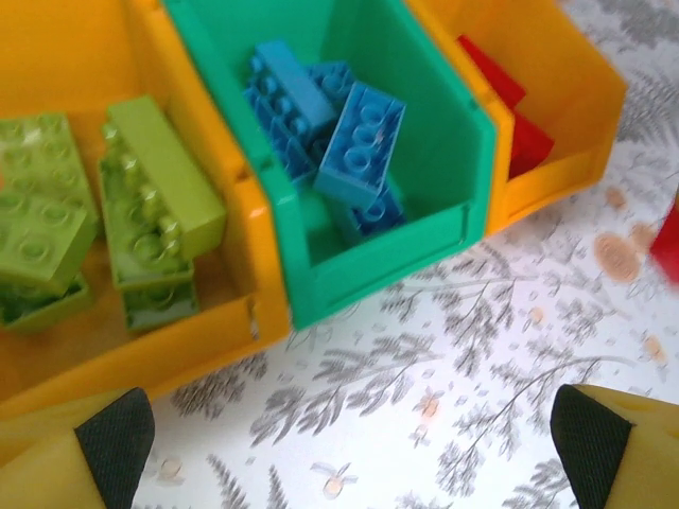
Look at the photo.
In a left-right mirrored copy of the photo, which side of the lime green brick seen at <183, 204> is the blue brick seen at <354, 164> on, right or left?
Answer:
left
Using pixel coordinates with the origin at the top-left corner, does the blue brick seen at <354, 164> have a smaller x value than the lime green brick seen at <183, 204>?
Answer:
no
